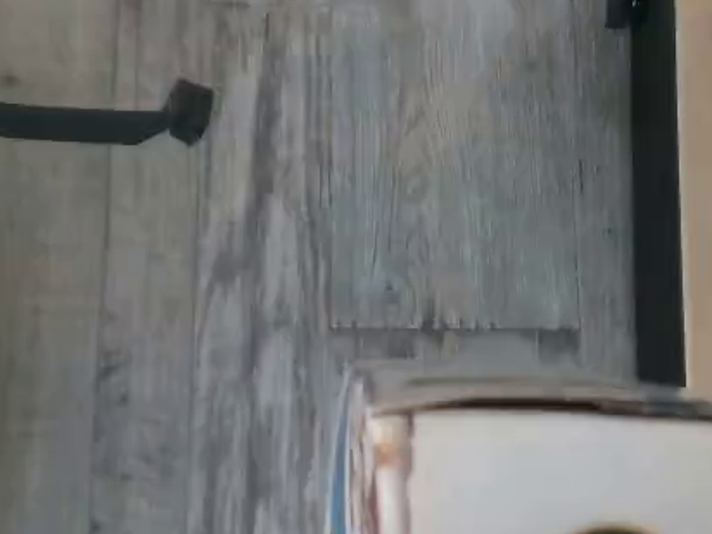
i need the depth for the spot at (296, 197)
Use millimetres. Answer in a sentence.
It's about 554 millimeters away.
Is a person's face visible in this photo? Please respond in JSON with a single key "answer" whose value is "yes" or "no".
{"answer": "no"}
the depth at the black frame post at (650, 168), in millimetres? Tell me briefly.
Approximately 531 millimeters.
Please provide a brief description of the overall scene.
The photo shows a surface of weathered-looking grey planks with visible wood grain. A blurry, mostly white object occupies the lower right, while a dark bar with a wider end extends in from the left. A black vertical strip runs down the right side, beside a tan area.
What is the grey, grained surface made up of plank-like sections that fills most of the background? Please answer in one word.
Floor
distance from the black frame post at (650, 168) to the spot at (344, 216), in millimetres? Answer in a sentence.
I get 160 millimeters.
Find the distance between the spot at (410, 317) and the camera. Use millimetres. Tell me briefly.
Estimated at 546 millimeters.
